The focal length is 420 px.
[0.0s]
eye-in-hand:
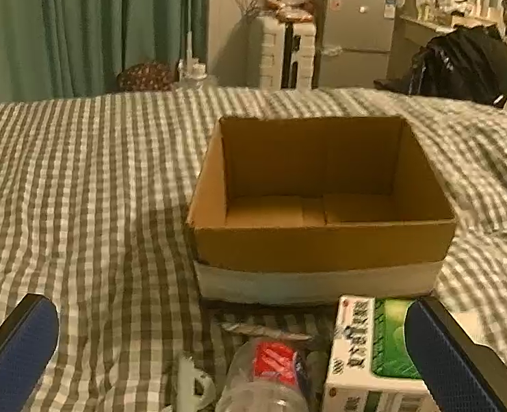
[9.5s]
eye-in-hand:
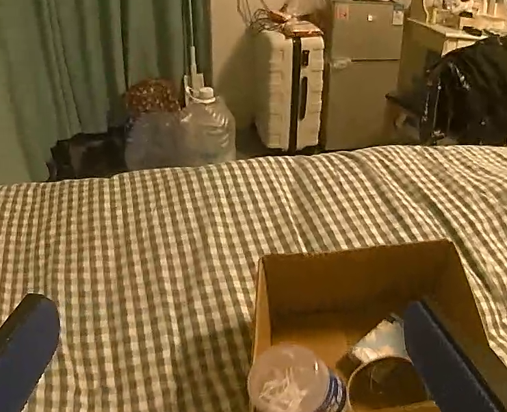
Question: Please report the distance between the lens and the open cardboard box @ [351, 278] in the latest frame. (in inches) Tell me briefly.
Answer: Depth: 18.3 in.

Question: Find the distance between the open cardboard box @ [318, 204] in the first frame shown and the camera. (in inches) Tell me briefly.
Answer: Approximately 20.2 in.

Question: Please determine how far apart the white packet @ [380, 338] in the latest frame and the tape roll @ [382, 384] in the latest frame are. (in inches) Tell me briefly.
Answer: 2.0 in or so.

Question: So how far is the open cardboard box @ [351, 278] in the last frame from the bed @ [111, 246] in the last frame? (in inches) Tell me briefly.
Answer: roughly 13.6 in

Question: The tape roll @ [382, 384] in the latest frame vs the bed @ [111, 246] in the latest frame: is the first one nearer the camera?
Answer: Yes.

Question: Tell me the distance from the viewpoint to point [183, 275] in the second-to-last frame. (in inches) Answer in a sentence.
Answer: It's 16.7 in away.

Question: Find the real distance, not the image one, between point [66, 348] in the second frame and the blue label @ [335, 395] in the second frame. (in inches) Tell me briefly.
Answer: Just about 12.6 in.

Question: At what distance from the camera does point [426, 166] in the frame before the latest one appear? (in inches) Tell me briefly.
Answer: Estimated at 15.8 in.

